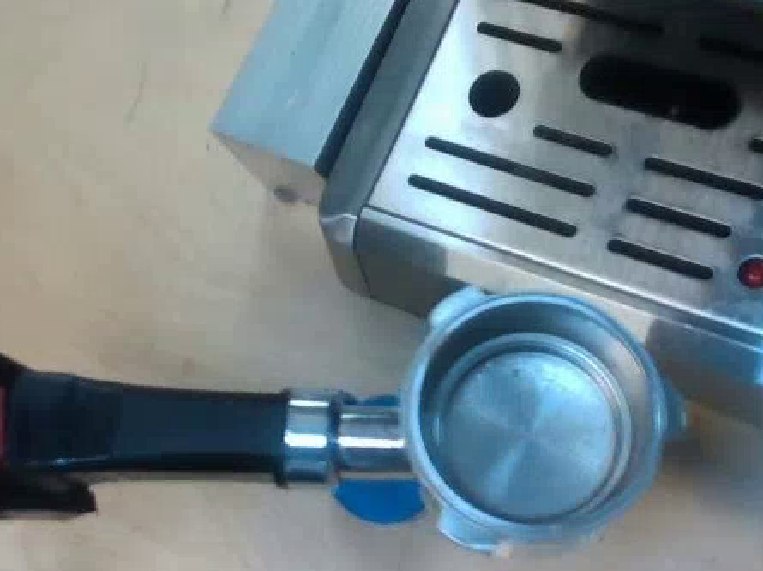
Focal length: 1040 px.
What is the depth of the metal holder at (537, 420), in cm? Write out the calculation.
Physical span ≈ 16.6 cm
Edge pixels: (16, 382), (669, 435)
Span in the image = √((669 − 16)² + (435 − 382)²) = 655 px
Distance from the camera = focal length × physical span ÷ span in the image = 1040 × 16.6 ÷ 655 = 26.4 cm
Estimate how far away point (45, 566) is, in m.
0.45
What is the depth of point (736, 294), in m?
0.34
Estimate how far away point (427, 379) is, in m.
0.25
